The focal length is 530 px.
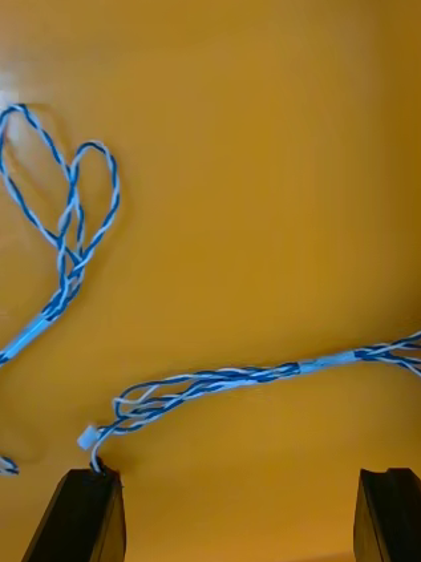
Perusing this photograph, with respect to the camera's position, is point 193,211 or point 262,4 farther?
point 193,211

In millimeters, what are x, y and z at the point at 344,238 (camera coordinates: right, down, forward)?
(44, -14, 170)

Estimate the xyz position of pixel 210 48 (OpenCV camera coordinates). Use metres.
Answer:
(0.000, -0.071, 0.155)

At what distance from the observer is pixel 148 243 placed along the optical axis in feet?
0.575

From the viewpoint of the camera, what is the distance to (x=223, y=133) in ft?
0.533

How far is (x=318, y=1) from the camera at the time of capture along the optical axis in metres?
0.149

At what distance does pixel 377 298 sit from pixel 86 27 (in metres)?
0.127

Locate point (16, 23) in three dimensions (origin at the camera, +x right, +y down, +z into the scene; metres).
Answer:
(-0.060, -0.079, 0.157)

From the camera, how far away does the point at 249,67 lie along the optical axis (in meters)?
0.156

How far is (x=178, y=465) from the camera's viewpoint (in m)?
0.200

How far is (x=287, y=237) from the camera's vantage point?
0.171 m

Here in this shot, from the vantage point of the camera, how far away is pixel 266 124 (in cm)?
16.1

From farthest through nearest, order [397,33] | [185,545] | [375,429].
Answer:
[185,545] → [375,429] → [397,33]

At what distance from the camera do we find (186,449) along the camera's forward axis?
0.649ft

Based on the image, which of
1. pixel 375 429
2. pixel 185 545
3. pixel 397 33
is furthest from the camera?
pixel 185 545

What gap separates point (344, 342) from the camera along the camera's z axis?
181mm

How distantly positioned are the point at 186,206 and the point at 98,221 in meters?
0.029

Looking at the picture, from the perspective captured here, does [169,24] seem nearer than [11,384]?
Yes

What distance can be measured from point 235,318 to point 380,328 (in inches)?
1.95

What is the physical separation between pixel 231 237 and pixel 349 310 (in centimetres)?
4.7

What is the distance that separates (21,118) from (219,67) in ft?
0.214

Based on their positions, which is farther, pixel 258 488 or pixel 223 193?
pixel 258 488

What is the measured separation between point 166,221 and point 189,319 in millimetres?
35
